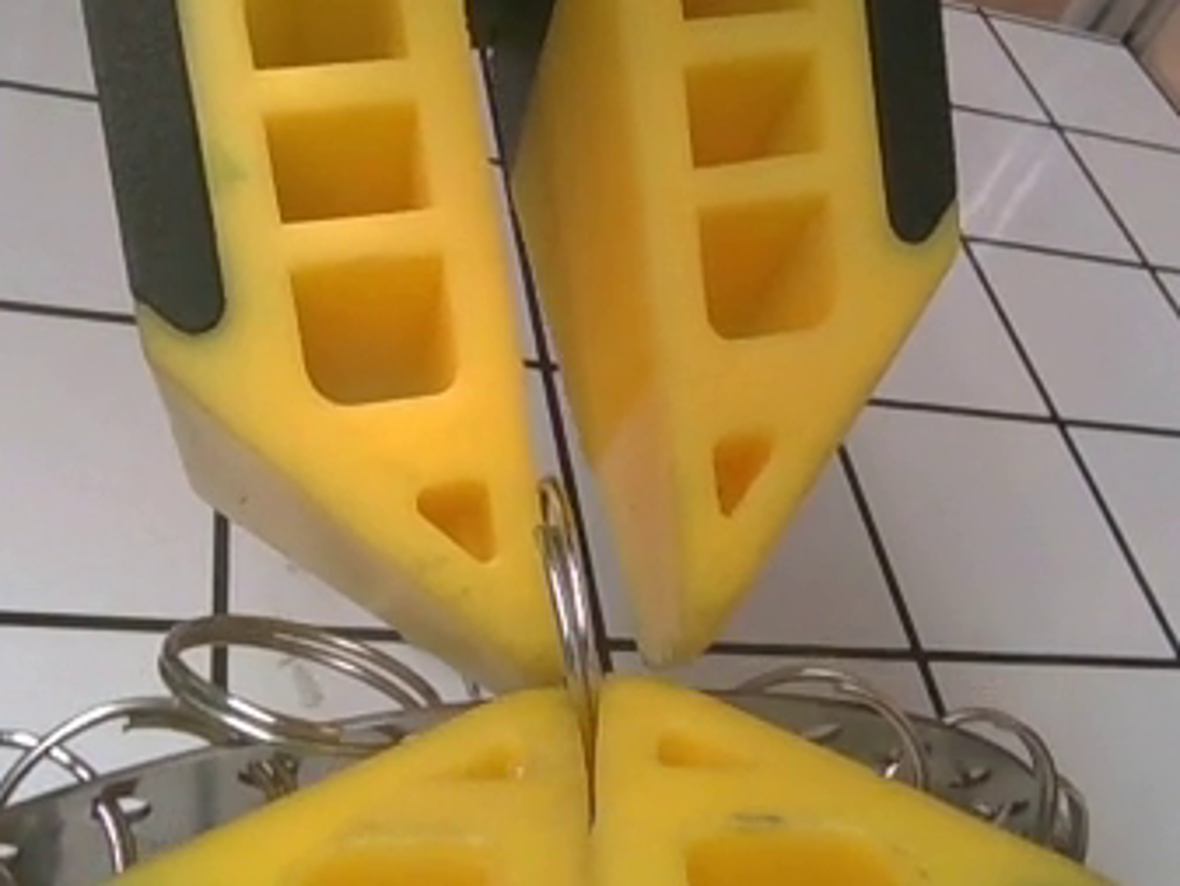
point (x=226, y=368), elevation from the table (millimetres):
227
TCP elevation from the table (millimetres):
216
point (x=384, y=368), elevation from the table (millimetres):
220
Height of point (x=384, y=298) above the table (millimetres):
229
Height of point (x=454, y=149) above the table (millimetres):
240
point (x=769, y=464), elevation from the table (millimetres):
229
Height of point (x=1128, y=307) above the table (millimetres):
0
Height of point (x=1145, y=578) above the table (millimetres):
0
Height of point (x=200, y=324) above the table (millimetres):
229
